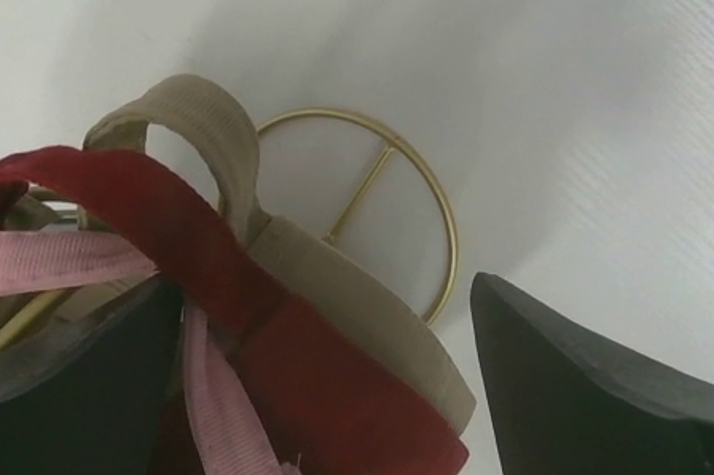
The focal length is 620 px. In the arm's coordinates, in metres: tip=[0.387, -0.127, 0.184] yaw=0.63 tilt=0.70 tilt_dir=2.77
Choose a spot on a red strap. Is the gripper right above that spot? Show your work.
Red strap: pixel (142, 217)
Going straight down, the gripper lands at: (321, 282)
Error right in the picture ≈ -0.030 m
Error up in the picture ≈ 0.020 m
Picture right, in the arm's axes = (cos(yaw), sin(yaw)) = (cos(0.63), sin(0.63)) = (0.808, 0.589)
Picture up, in the arm's axes = (-sin(yaw), cos(yaw)) = (-0.589, 0.808)
Move = error right * picture right + error up * picture up = -0.030 * (0.808, 0.589) + 0.020 * (-0.589, 0.808) = (-0.036, -0.002) m
Goal = tip + move = (0.387, -0.127) + (-0.036, -0.002) = (0.351, -0.129) m
Length of the move = sqrt((-0.036)^2 + (-0.002)^2) = 0.036 m
Lined up (within 0.02 m)? 0.036 >= 0.02, so no
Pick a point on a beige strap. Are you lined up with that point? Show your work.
Beige strap: pixel (198, 137)
Going straight down, the gripper lands at: (321, 282)
Error right in the picture ≈ -0.025 m
Error up in the picture ≈ 0.035 m
Picture right, in the arm's axes = (cos(yaw), sin(yaw)) = (cos(0.63), sin(0.63)) = (0.808, 0.589)
Picture up, in the arm's axes = (-sin(yaw), cos(yaw)) = (-0.589, 0.808)
Move = error right * picture right + error up * picture up = -0.025 * (0.808, 0.589) + 0.035 * (-0.589, 0.808) = (-0.041, 0.014) m
Goal = tip + move = (0.387, -0.127) + (-0.041, 0.014) = (0.346, -0.113) m
Length of the move = sqrt((-0.041)^2 + 0.014^2) = 0.043 m
Lined up (within 0.02 m)? 0.043 >= 0.02, so no
